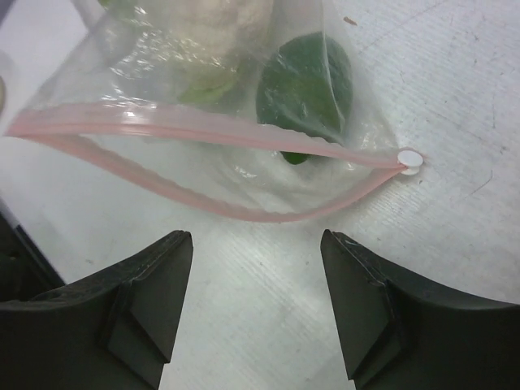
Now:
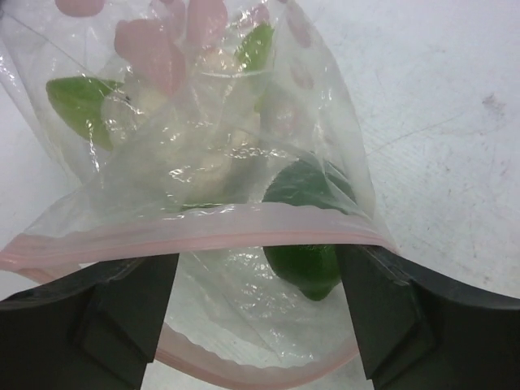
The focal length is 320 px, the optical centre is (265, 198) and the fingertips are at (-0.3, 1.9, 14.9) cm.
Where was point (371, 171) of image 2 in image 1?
[389, 48]
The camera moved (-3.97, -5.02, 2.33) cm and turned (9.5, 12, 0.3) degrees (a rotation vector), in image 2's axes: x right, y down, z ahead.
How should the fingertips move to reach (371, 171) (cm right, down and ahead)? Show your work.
Same point in image 1: (389, 48)
Lens distortion: small
Corrected for the turn = (389, 48) rotated by (-9.5, -12, -0.3) degrees = (311, 114)
Parallax in x = 311 − 371 = -60 px
Pixels from centre = 311 − 265 = 46 px
Depth = (focal length × move right − pixels from centre × move ahead) ÷ parallax = (320 × (-3.97) − 46 × 2.33) ÷ (-60) = (-1270.4 − 107.18) ÷ (-60) = -1377.58 ÷ (-60) = 23.0 cm
Right of the camera = (x − centre x) × depth ÷ focal length = (371 − 265) × 23.0 ÷ 320 = 7.6 cm
Down from the camera = (y − centre y) × depth ÷ focal length = (171 − 198) × 23.0 ÷ 320 = -1.9 cm
From the fingertips = (right, down, depth) − fingertips = (7.6, -1.9, 23.0) − (-0.3, 1.9, 14.9) = (7.9, -3.8, 8.1) cm
Between the fingers? no
